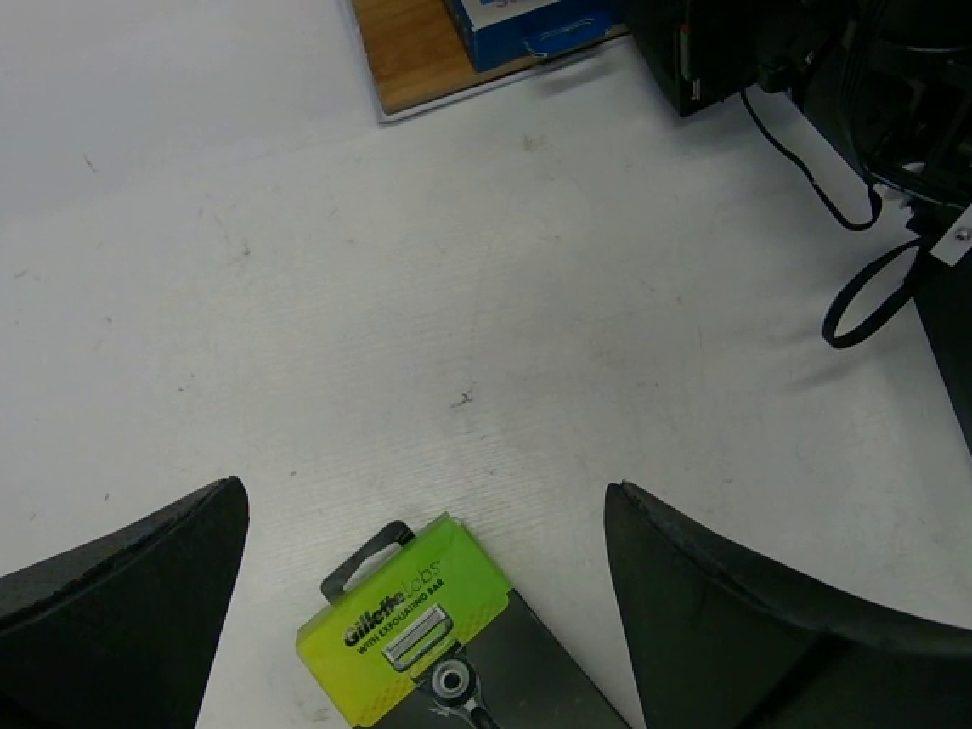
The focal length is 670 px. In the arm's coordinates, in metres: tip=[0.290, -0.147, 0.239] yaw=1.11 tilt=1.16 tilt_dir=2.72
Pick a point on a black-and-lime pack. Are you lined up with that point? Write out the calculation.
Black-and-lime pack: pixel (456, 687)
Where the gripper would land, going straight down: (469, 548)
Offset right in the image ≈ -0.006 m
Offset up in the image ≈ -0.062 m
Image right, in the arm's axes = (cos(yaw), sin(yaw)) = (cos(1.11), sin(1.11)) = (0.445, 0.896)
Image up, in the arm's axes = (-sin(yaw), cos(yaw)) = (-0.896, 0.445)
Move = offset right × image right + offset up × image up = -0.006 × (0.445, 0.896) + (-0.062) × (-0.896, 0.445) = (0.053, -0.033) m
New position = tip + move = (0.290, -0.147) + (0.053, -0.033) = (0.343, -0.180) m
Distance to move = √(0.053² + (-0.033)²) = 0.062 m
Lined up (within 0.02 m)? 0.062 ≥ 0.02, so no
